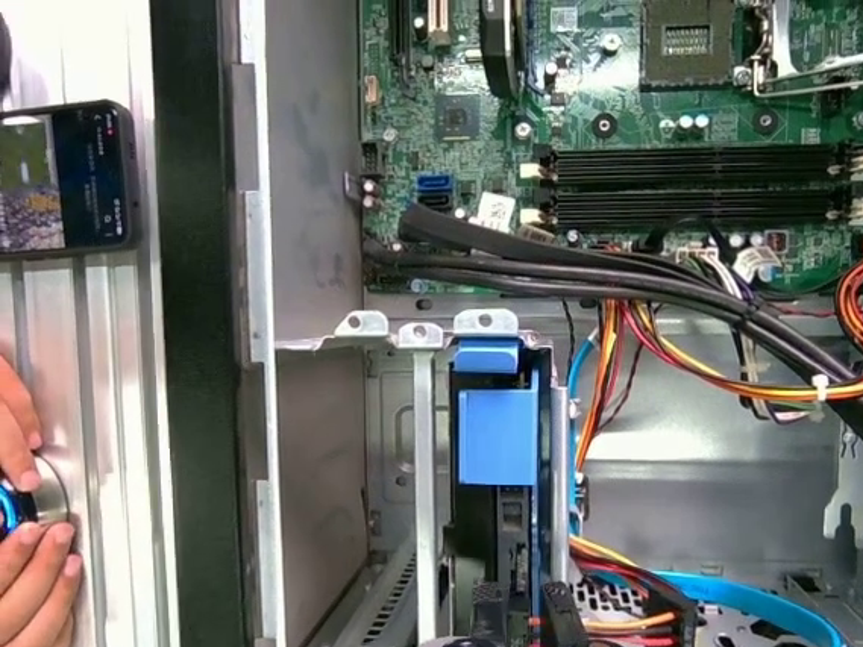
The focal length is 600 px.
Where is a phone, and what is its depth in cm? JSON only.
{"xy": [69, 165], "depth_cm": 32.3}
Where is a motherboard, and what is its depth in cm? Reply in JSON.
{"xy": [561, 121], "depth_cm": 29.0}
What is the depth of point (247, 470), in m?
0.158
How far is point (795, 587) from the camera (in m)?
0.290
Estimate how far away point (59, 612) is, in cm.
34.4
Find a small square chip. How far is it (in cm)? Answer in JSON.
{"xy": [457, 112], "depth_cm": 29.4}
